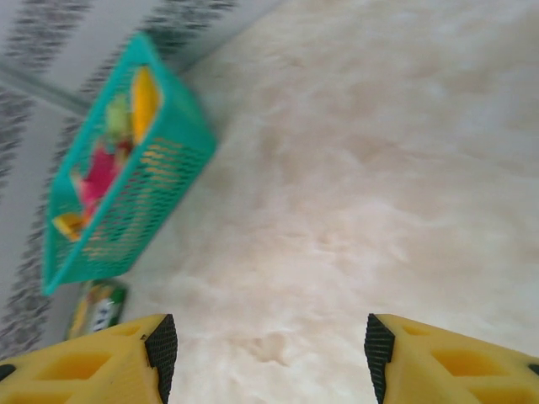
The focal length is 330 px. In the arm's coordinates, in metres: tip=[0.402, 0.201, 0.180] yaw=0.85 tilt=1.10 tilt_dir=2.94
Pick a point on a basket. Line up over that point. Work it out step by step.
Basket: pixel (160, 194)
Where the gripper would land: (457, 343)
Gap right in the image ~ -0.313 m
Gap up in the image ~ 0.195 m
Image right, in the arm's axes = (cos(yaw), sin(yaw)) = (cos(0.85), sin(0.85)) = (0.660, 0.751)
Image up, in the arm's axes = (-sin(yaw), cos(yaw)) = (-0.751, 0.660)
Move = gap right * image right + gap up * image up = -0.313 * (0.660, 0.751) + 0.195 * (-0.751, 0.660) = (-0.353, -0.106) m
Target = tip + move = (0.402, 0.201) + (-0.353, -0.106) = (0.049, 0.095) m
Distance to move = sqrt((-0.353)**2 + (-0.106)**2) = 0.369 m
Lined up before moving (within 0.02 m)? 0.369 >= 0.02, so no
